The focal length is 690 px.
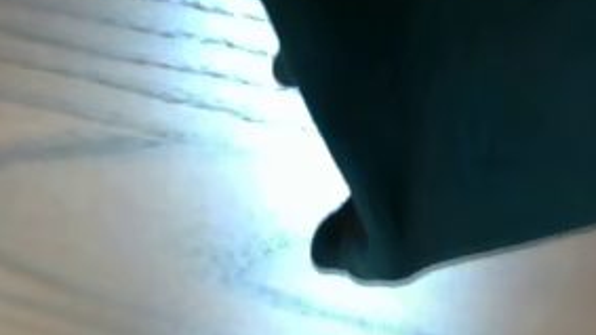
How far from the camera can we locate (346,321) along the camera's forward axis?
21.7cm

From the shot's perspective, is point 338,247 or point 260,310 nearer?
point 338,247

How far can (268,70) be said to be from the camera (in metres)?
0.171

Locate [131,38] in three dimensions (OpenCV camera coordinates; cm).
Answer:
(-4.1, -3.2, 17.5)

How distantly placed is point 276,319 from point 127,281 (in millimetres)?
50

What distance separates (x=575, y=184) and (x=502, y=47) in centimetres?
4.2

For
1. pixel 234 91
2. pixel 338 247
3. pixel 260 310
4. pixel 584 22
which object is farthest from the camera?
pixel 260 310

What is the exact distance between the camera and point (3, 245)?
231mm

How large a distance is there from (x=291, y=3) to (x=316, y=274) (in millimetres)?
86

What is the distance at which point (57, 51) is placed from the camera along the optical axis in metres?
0.182

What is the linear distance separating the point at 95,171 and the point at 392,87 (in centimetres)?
9.2

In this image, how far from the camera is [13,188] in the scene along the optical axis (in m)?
0.215

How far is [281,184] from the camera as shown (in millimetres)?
190

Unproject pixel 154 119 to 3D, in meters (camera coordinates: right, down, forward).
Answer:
(-0.038, -0.013, 0.187)

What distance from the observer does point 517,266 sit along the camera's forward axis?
189mm

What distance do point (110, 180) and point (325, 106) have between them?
7.2 cm

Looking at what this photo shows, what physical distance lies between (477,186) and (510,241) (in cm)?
2.2

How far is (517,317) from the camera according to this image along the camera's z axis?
0.200m

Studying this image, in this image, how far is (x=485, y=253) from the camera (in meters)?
0.189

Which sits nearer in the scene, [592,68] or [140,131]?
[592,68]

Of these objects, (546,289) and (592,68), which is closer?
(592,68)

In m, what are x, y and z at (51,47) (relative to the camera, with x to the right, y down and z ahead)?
(-0.062, -0.031, 0.181)

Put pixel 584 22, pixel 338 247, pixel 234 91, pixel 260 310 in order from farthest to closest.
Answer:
pixel 260 310
pixel 338 247
pixel 234 91
pixel 584 22
